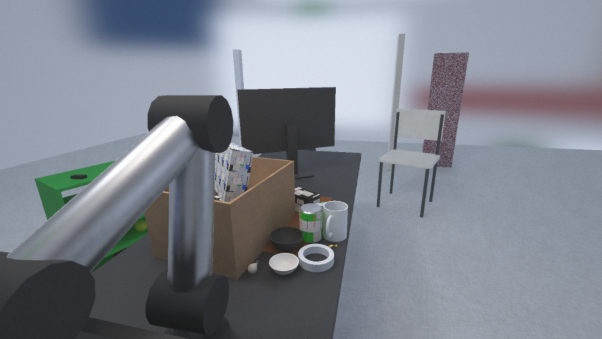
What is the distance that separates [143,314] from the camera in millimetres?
666

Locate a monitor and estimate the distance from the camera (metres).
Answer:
[287,121], 1.503 metres

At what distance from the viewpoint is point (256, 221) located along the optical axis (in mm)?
838

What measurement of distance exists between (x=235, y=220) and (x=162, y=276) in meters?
0.229

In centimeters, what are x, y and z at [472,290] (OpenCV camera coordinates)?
(96.0, 67.5, 162.1)

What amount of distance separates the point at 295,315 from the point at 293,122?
1036 millimetres

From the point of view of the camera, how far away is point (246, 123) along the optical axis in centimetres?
143.0

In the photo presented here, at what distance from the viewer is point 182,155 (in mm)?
459

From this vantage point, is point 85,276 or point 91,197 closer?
point 85,276

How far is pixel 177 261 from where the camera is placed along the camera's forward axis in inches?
19.83

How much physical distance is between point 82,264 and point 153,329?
378mm

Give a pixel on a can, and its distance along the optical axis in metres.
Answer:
(311,222), 0.910 metres

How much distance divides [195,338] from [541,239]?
2.504 m

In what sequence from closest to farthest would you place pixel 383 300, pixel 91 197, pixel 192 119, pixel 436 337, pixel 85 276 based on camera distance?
pixel 85 276
pixel 91 197
pixel 192 119
pixel 436 337
pixel 383 300

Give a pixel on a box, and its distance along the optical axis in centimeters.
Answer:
(232, 171), 79.1 centimeters

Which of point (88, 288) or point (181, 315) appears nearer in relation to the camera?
point (88, 288)

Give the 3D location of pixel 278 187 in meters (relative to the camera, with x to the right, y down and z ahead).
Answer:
(-0.074, 0.059, 0.955)

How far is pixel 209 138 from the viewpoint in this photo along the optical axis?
478 mm

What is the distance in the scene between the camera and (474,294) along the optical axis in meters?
1.592

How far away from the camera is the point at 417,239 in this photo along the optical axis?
213.2cm
